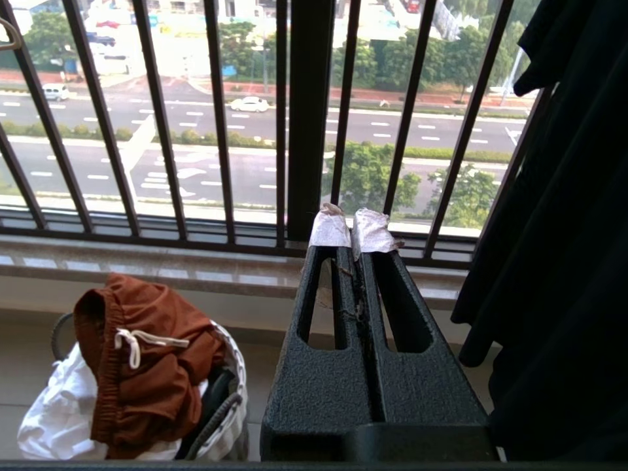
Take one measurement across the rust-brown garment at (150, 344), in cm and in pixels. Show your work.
Real size ≈ 29.7 cm
Edge pixels: (141, 280), (164, 441)
Size in the image = √((164 - 141)² + (441 - 280)²) = 163 px
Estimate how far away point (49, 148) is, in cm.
100.2
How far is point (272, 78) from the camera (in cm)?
86.3
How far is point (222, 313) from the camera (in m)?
1.21
